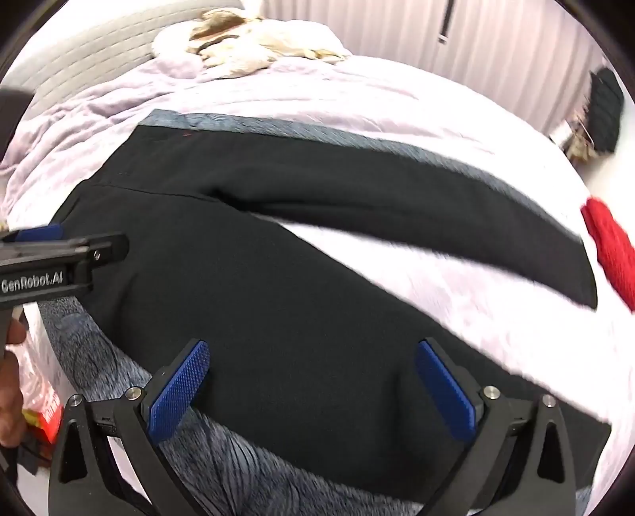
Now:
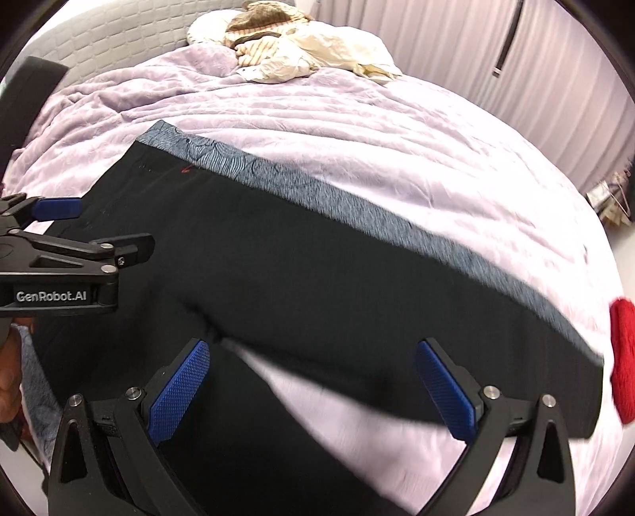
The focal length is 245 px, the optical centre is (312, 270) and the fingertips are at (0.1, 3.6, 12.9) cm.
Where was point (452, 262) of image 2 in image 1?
[402, 153]
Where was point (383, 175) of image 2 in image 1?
[341, 116]
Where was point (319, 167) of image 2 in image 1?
[290, 117]
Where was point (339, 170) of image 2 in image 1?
[305, 117]
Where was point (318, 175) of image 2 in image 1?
[290, 120]
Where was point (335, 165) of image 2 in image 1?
[303, 115]
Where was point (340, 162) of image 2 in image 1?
[306, 113]
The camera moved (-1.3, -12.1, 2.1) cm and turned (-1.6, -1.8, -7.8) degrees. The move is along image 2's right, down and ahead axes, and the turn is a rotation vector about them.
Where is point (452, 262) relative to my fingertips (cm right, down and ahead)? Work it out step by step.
Same point in image 1: (402, 153)
Lens distortion: too large to triangulate
Depth ≈ 25.2 cm
Right of the camera ≈ 16.4 cm
Down from the camera ≈ -0.9 cm
From the fingertips = (right, down, depth) − fingertips = (16.4, -0.9, 25.2) − (0.1, 3.6, 12.9) = (16.3, -4.5, 12.3) cm
Would the fingertips close on that exact spot? no
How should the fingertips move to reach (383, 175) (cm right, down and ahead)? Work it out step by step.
Same point in image 1: (341, 116)
Lens distortion: too large to triangulate
Depth ≈ 30.2 cm
Right of the camera ≈ 9.7 cm
Down from the camera ≈ -12.8 cm
From the fingertips = (right, down, depth) − fingertips = (9.7, -12.8, 30.2) − (0.1, 3.6, 12.9) = (9.6, -16.4, 17.3) cm
Would the fingertips close on that exact spot? no
